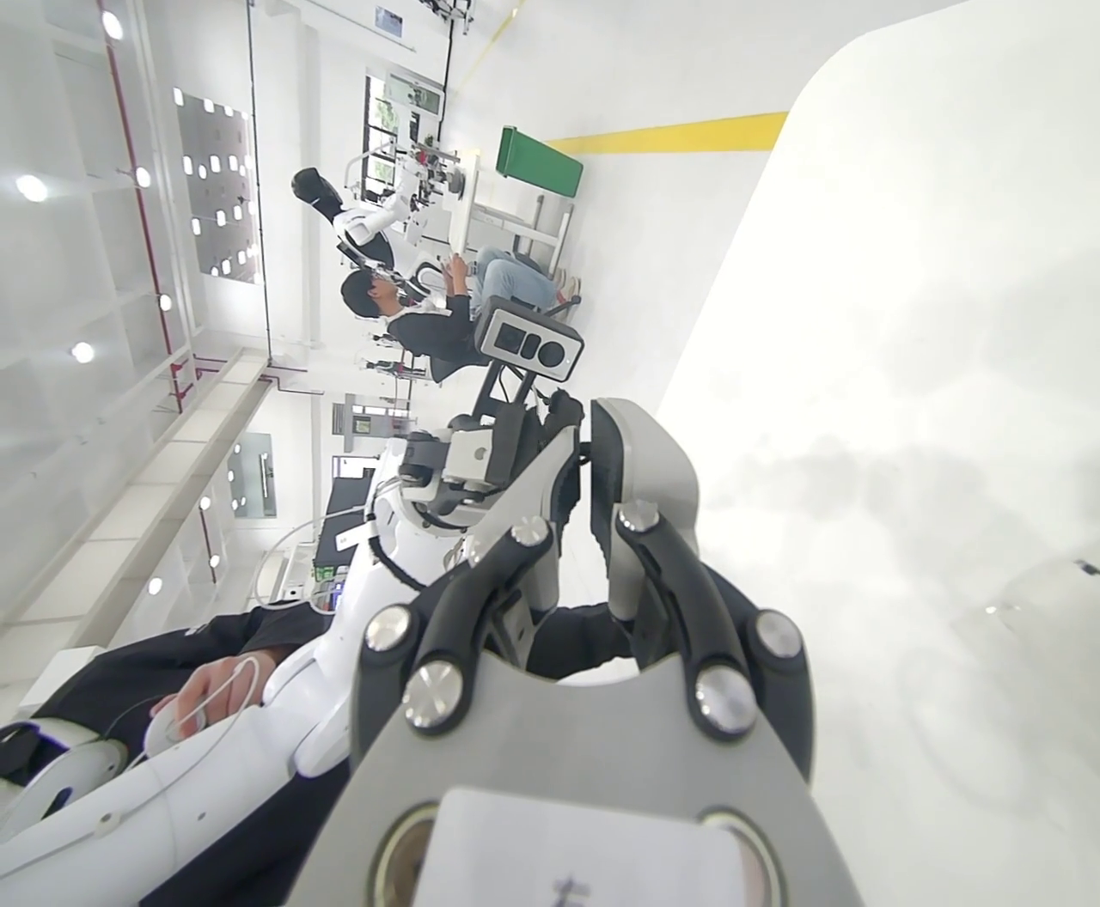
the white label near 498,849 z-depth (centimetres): 4.3
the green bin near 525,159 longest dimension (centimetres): 49.1
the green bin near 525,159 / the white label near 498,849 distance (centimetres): 262.3
